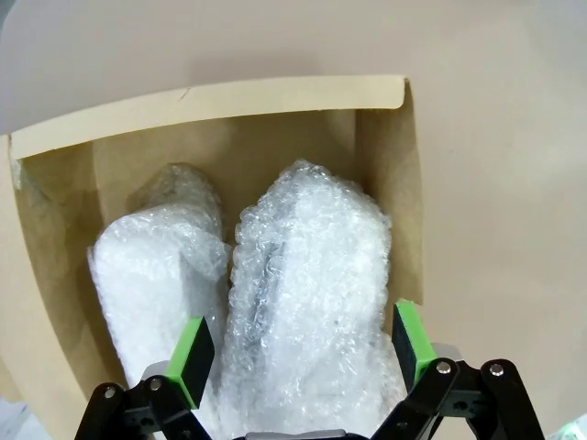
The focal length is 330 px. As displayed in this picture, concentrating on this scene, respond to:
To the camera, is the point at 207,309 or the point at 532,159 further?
the point at 532,159

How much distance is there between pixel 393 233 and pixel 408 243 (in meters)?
0.011

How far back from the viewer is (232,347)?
0.480ft

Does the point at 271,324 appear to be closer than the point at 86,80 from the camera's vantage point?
Yes

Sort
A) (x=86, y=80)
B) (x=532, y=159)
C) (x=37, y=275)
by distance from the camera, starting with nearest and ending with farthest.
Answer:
(x=37, y=275), (x=86, y=80), (x=532, y=159)

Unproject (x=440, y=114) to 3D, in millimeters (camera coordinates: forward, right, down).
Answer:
(208, 100, -77)

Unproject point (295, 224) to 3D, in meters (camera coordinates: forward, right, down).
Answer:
(0.137, 0.000, -0.001)

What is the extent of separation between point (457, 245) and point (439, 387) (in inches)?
6.86

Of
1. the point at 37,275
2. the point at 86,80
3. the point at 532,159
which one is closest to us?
the point at 37,275

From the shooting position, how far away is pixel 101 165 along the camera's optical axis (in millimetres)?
198

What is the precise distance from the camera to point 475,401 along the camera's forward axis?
8.5cm

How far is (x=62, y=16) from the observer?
0.169 meters

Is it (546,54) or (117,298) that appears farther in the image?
(546,54)

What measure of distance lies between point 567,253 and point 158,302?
34.4 centimetres

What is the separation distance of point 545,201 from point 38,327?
38.0 cm

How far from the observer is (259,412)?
0.141 meters

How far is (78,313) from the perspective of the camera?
6.60 inches

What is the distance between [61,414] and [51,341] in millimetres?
80

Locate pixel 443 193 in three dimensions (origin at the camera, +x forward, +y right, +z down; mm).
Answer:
(224, 106, -23)

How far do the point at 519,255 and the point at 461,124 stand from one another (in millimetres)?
128

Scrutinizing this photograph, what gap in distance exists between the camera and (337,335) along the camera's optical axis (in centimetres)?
14.1

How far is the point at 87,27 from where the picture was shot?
0.174m

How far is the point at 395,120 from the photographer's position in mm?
141
